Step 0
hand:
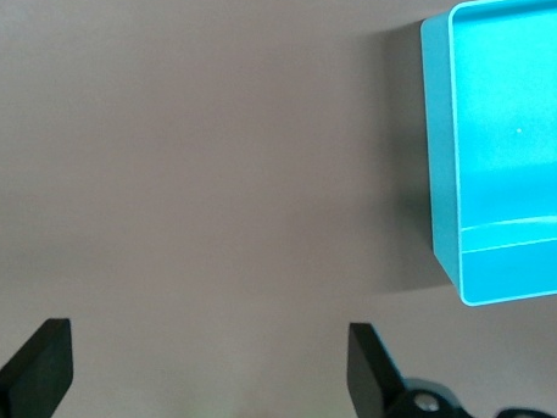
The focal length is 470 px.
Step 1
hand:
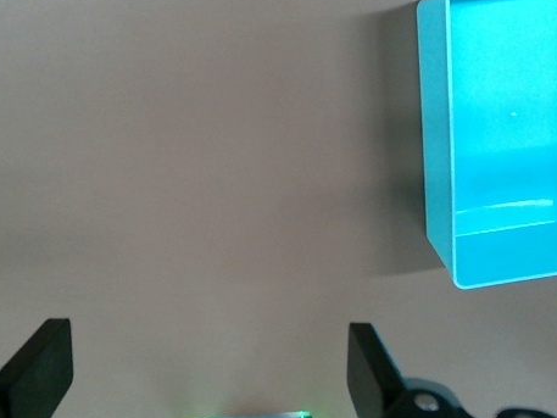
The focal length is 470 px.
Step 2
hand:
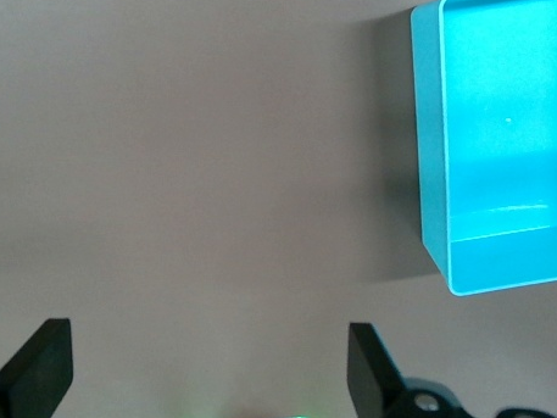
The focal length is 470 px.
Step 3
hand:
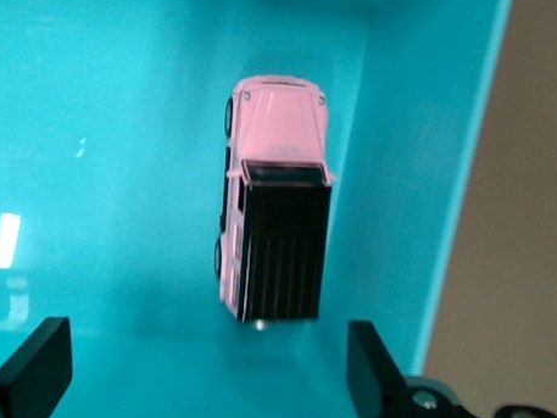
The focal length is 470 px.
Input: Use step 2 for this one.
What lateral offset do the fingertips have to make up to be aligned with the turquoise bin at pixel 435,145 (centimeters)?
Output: Right: 22.1cm.
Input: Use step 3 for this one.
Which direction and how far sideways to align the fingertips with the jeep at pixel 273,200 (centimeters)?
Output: Right: 2.5cm.
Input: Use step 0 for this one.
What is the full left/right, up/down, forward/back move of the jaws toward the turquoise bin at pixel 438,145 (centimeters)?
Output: Right: 23.6cm, up: 3.1cm, forward: 38.1cm.
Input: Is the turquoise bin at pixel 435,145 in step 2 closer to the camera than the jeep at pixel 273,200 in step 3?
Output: Nope.
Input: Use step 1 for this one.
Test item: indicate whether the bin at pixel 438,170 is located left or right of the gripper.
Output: Right.
